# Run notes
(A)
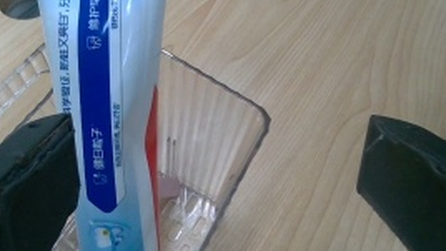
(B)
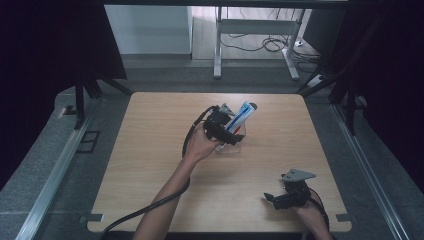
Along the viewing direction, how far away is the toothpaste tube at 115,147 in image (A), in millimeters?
127 mm
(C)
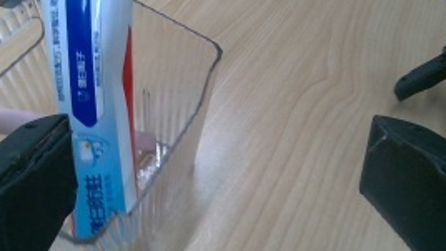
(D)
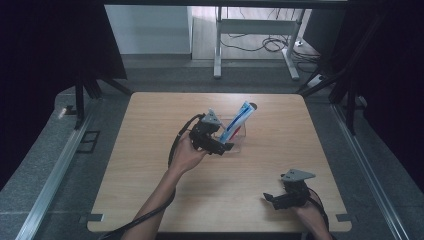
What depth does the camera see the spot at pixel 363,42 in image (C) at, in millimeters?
356 mm
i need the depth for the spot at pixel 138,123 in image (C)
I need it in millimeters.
258 mm
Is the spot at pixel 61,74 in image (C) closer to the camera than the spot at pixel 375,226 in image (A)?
Yes
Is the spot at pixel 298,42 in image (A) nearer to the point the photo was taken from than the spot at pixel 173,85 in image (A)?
No
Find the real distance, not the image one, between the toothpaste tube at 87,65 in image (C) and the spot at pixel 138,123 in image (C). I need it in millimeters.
109 mm
